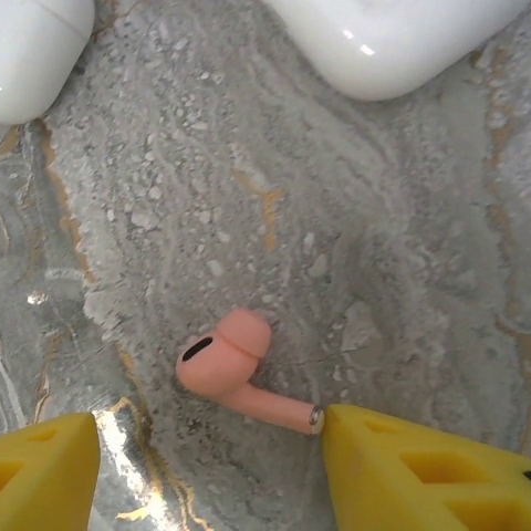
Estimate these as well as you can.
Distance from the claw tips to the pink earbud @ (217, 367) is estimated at 1.4 centimetres.
